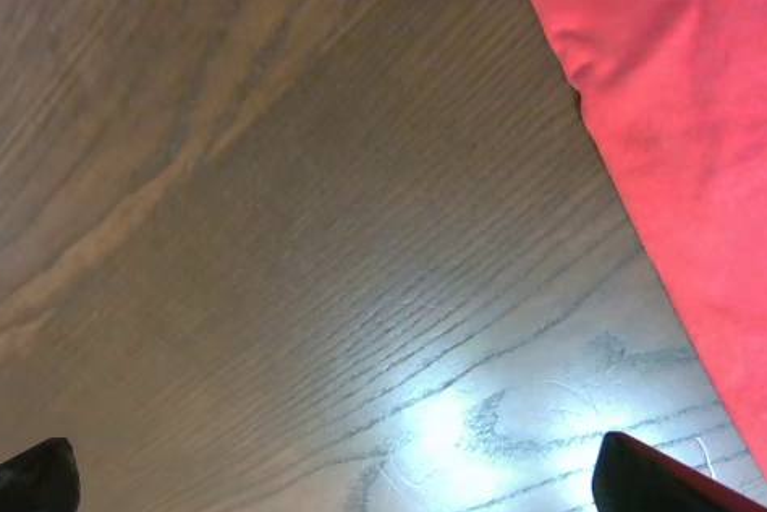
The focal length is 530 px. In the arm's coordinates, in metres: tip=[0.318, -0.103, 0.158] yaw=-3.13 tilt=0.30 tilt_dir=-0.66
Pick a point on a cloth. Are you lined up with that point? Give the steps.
Cloth: at (712, 78)
Spot straight below the gripper: (415, 276)
Offset right in the picture ~ 0.111 m
Offset up in the picture ~ 0.088 m
Picture right, in the arm's axes = (cos(yaw), sin(yaw)) = (cos(-3.13), sin(-3.13)) = (-1.000, -0.012)
Picture up, in the arm's axes = (-sin(yaw), cos(yaw)) = (0.012, -1.000)
Move = offset right * picture right + offset up * picture up = 0.111 * (-1.000, -0.012) + 0.088 * (0.012, -1.000) = (-0.110, -0.089) m
New position = tip + move = (0.318, -0.103) + (-0.110, -0.089) = (0.208, -0.192) m
Length of the move = sqrt((-0.110)**2 + (-0.089)**2) = 0.141 m
Lined up (within 0.02 m)? 0.141 >= 0.02, so no
